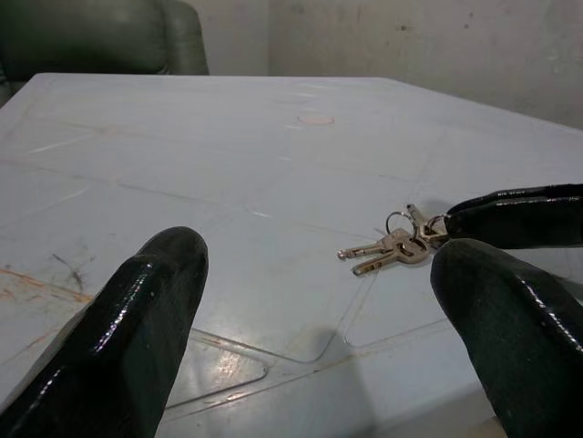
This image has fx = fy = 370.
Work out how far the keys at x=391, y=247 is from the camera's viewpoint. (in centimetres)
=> 22.5 centimetres
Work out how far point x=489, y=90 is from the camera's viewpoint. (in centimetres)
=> 83.8 centimetres
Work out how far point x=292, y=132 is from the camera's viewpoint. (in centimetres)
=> 44.7 centimetres
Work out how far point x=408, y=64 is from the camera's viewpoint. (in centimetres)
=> 96.2 centimetres
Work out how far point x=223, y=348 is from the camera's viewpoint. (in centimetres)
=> 15.7 centimetres
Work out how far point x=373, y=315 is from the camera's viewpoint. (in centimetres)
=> 17.9 centimetres
